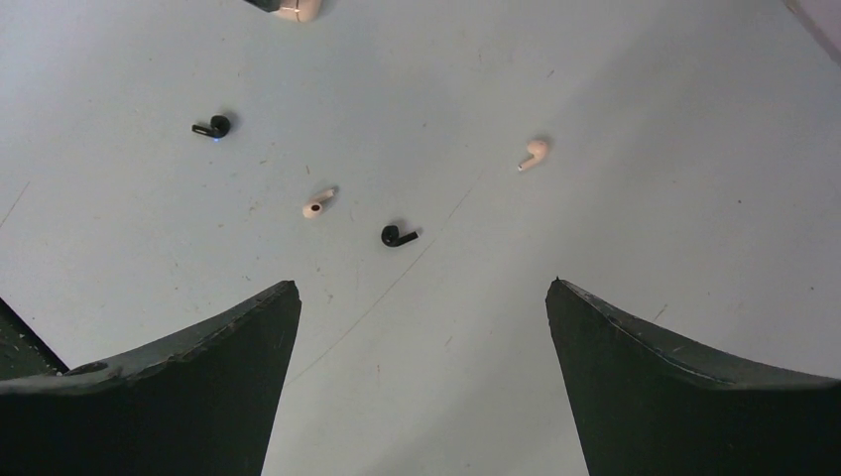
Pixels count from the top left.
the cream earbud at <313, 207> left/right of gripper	left
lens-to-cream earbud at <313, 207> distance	35 cm
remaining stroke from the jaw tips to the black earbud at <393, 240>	14 cm
